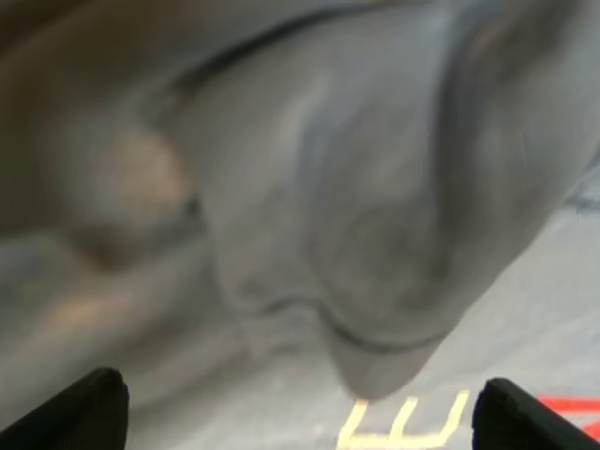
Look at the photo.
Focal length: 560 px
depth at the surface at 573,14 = 10.0 cm
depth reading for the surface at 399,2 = 9.4 cm
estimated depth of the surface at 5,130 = 9.8 cm
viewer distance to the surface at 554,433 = 7.1 cm
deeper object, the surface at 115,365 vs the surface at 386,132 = The surface at 115,365
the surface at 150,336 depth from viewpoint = 12.8 cm
